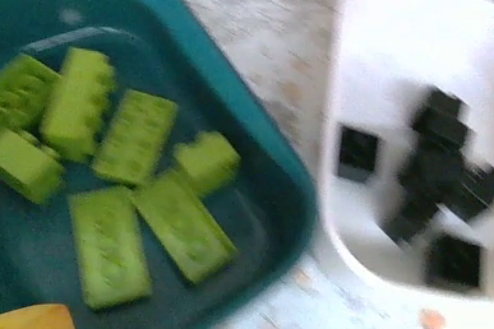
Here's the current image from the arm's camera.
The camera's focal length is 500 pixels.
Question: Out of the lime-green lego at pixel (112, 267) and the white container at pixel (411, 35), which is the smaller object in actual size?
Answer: The lime-green lego

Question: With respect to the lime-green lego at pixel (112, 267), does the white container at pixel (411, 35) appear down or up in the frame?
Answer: Up

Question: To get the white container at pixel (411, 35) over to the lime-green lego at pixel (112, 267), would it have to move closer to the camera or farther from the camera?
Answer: Closer

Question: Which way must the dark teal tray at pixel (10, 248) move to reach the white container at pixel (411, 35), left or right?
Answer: Right

